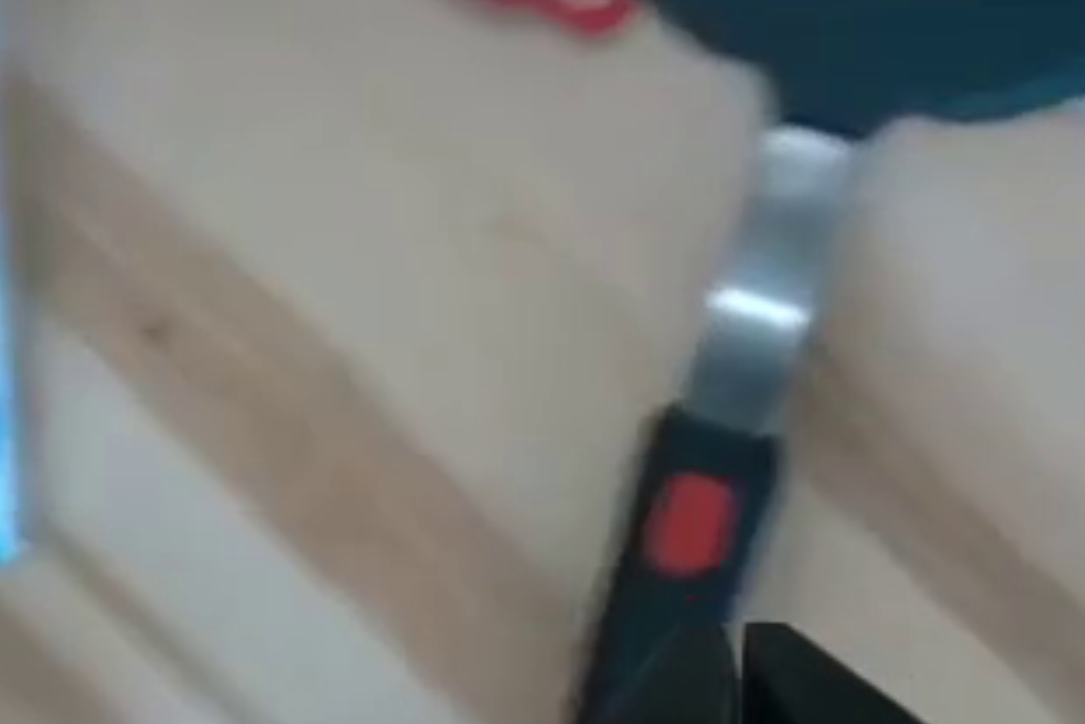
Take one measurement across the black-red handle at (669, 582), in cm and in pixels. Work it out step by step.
Actual size ≈ 2.3 cm
Edges: (614, 565), (735, 603)
Apparent size = sqrt((735 - 614)^2 + (603 - 565)^2) = 127 px
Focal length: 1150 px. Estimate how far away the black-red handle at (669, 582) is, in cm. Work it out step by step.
Distance from the camera = focal length * actual size / apparent size = 1150 * 2.3 / 127 = 20.8 cm
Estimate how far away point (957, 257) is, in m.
0.22
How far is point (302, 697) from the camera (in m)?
0.26
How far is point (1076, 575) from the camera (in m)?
0.23
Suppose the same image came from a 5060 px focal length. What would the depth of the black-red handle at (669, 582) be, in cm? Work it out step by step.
Distance from the camera = focal length * actual size / apparent size = 5060 * 2.3 / 127 = 91.6 cm
